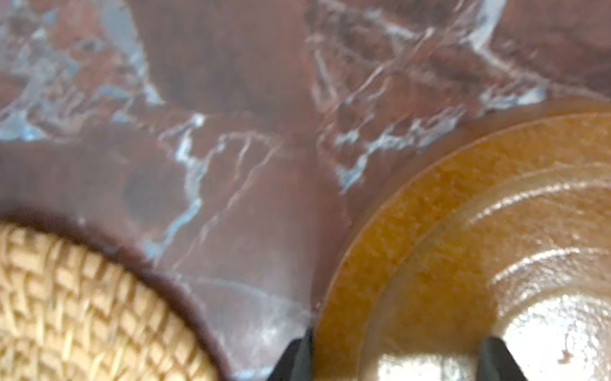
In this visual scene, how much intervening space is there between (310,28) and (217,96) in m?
0.024

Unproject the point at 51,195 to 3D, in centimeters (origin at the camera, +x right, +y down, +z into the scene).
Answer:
(-5.3, 0.0, 11.0)

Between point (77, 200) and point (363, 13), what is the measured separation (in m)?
0.073

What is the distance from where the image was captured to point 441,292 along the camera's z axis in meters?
0.087

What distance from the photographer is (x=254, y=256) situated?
0.348ft

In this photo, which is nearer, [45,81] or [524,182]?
[524,182]

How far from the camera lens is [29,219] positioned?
0.114 meters

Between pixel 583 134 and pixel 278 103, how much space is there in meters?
0.059

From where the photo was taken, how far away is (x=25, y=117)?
105 millimetres

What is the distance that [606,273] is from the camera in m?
0.080

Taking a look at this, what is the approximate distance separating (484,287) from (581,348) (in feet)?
0.085

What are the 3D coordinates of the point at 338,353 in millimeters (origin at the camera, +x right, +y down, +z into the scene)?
(8, 30, 95)

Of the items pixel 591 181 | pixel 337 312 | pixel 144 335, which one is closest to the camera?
pixel 591 181

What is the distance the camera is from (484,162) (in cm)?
7.4

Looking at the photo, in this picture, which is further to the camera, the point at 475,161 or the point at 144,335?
the point at 144,335

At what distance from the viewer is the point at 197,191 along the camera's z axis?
10.3cm

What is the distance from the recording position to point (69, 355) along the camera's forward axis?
4.62 inches

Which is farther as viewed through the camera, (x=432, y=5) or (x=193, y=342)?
(x=193, y=342)

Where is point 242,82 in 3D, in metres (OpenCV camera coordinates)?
(-0.012, -0.021, 0.092)

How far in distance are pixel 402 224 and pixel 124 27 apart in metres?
0.066

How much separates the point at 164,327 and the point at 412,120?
71mm

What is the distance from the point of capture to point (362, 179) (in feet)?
0.309

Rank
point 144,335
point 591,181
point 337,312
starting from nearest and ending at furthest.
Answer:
point 591,181 < point 337,312 < point 144,335
